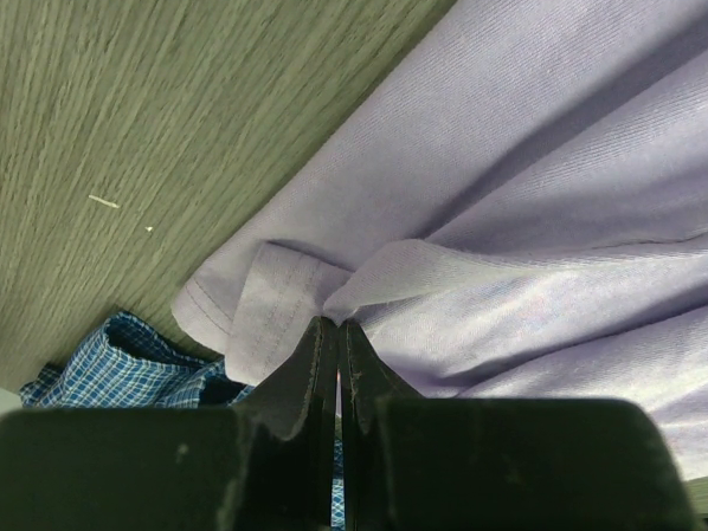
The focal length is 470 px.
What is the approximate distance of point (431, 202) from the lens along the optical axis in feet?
0.447

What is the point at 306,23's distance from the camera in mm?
110

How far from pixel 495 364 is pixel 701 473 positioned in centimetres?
11.7

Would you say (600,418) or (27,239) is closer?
(600,418)

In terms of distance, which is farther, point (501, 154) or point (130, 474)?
point (501, 154)

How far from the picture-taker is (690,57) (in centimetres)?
9.9

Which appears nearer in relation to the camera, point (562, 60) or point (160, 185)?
point (562, 60)

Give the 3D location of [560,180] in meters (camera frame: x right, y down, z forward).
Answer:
(0.053, -0.022, 0.121)

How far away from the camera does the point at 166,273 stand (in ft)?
0.623

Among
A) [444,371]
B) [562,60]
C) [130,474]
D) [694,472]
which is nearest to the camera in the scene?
[130,474]

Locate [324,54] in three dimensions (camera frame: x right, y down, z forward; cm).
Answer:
(-0.7, -5.2, 11.5)

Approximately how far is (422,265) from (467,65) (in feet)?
0.181

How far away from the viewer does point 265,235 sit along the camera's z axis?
0.512ft

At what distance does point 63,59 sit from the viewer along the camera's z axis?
0.128m

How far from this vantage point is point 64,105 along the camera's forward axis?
139mm

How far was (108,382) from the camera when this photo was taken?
0.231 m

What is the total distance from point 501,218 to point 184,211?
10.6 cm

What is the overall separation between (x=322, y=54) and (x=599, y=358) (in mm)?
133

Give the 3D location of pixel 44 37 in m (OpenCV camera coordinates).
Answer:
(-0.084, -0.062, 0.124)

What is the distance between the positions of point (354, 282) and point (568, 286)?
0.224ft

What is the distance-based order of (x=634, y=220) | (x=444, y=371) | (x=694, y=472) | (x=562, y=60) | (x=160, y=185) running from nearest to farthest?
(x=562, y=60) → (x=634, y=220) → (x=160, y=185) → (x=444, y=371) → (x=694, y=472)

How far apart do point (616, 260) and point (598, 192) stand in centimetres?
2.3

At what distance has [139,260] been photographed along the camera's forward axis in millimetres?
187
